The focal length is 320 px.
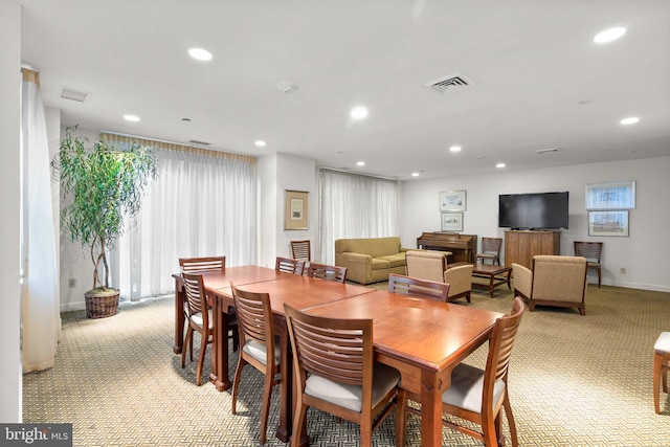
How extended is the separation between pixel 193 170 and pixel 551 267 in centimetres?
570

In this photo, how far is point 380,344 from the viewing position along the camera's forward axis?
1469 mm

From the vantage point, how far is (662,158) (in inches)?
230

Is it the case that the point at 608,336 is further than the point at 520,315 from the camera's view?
Yes

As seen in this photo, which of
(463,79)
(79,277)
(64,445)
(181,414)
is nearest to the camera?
(64,445)

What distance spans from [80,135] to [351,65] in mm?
4118

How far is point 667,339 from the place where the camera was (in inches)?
89.3

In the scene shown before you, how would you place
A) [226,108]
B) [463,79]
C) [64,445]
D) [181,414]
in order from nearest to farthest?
[64,445] < [181,414] < [463,79] < [226,108]

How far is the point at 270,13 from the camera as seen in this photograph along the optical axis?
6.04ft

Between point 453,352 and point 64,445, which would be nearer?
point 453,352

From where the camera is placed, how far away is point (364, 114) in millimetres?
3615

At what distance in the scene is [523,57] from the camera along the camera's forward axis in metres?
2.29

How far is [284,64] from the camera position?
245 cm

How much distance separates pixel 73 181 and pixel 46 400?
2.72 metres

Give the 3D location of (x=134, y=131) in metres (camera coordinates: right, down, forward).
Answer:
(-2.79, -1.28, 4.43)

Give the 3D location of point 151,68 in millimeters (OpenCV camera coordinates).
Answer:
(-1460, -1232, 2525)

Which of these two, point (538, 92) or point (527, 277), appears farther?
point (527, 277)

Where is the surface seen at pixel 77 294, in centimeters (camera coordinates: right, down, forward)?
(-356, 99, 441)

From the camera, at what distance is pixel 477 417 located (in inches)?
59.1

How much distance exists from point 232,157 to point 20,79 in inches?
162

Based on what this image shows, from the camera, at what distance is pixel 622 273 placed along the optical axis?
248 inches

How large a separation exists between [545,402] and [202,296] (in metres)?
2.69

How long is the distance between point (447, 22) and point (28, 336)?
157 inches
